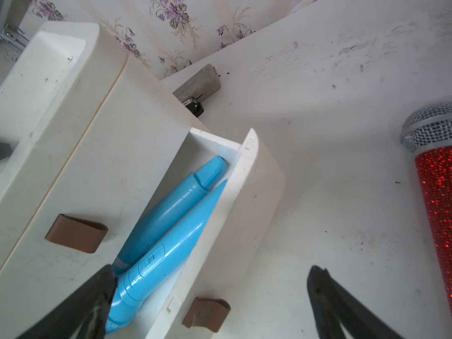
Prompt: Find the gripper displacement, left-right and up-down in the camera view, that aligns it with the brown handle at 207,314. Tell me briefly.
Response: About 0.2 cm left and 6.9 cm down.

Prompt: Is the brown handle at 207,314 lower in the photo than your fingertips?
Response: Yes.

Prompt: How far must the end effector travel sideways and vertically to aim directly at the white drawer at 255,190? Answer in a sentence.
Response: Jog 3.7 cm right and 0.4 cm up.

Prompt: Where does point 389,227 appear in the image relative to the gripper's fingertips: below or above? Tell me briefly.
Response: Point 389,227 appears above the gripper's fingertips in the image.

